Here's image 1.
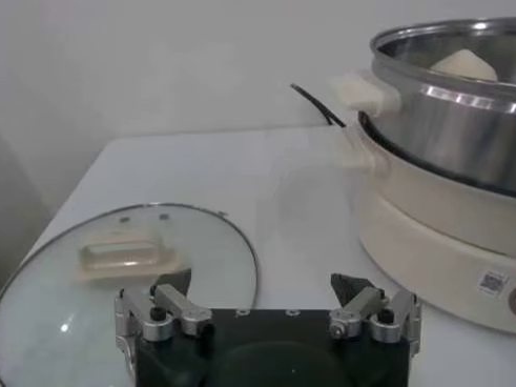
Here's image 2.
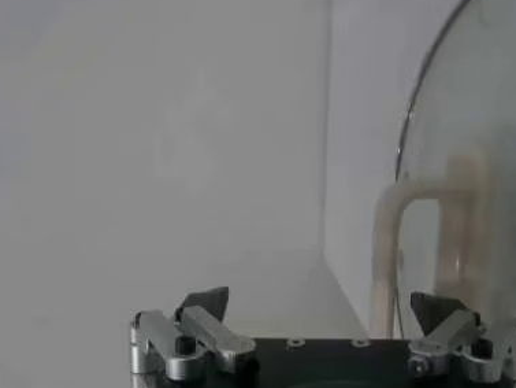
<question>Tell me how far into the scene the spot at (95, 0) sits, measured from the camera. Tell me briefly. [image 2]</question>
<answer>Roughly 52.3 centimeters from the viewpoint.</answer>
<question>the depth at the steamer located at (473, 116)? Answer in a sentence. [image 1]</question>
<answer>I'd estimate 24.2 centimeters.</answer>
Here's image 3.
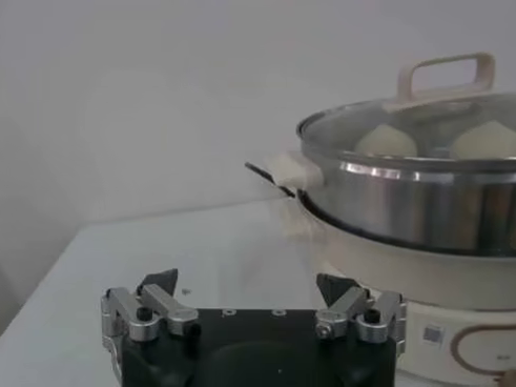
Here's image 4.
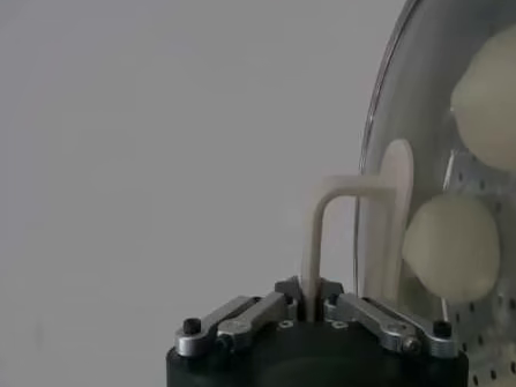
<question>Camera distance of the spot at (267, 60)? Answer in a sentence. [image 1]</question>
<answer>I'd say 64.2 centimeters.</answer>
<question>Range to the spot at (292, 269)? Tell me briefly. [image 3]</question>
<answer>52.7 centimeters.</answer>
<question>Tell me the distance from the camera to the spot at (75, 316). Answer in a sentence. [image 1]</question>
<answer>It's about 34.6 centimeters away.</answer>
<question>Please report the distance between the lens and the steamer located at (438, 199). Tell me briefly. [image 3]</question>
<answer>Depth: 26.1 centimeters.</answer>
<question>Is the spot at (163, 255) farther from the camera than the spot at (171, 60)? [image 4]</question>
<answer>Yes</answer>
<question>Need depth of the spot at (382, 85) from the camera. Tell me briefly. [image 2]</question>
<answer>Approximately 38.8 centimeters.</answer>
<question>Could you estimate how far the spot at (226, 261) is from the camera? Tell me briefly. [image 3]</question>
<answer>About 55.9 centimeters.</answer>
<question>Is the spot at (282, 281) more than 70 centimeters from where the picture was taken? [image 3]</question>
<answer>No</answer>
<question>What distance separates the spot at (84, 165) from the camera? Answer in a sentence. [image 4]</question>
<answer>The camera is 52.9 centimeters from the spot at (84, 165).</answer>
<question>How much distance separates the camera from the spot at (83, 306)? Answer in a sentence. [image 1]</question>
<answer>It's about 35.4 centimeters away.</answer>
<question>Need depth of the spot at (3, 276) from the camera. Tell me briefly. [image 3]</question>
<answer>Approximately 75.9 centimeters.</answer>
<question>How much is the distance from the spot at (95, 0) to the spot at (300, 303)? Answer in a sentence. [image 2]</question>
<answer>They're about 47.1 centimeters apart.</answer>
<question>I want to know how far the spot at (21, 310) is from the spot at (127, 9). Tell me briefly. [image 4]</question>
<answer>45.1 centimeters or so.</answer>
